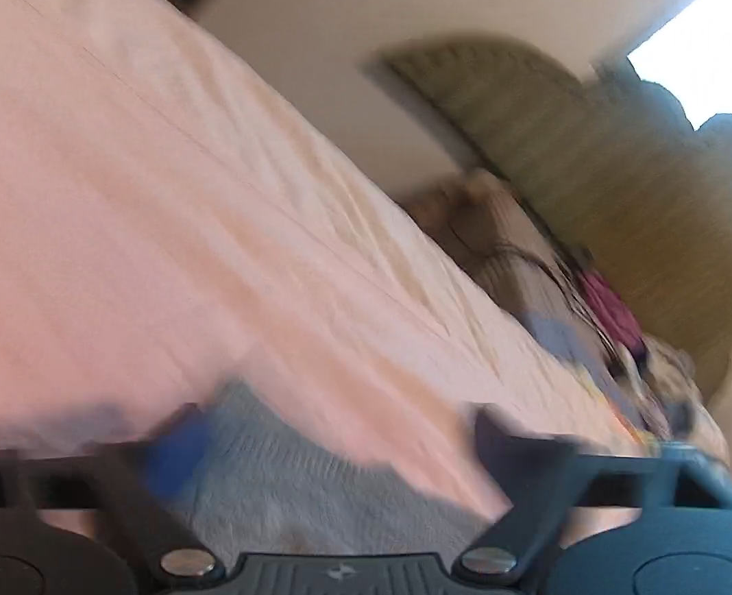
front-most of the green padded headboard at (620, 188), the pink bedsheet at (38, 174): pink bedsheet
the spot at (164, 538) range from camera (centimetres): 7
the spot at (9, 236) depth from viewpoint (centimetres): 14
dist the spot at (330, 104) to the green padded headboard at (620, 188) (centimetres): 82
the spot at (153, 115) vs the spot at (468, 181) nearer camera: spot at (153, 115)
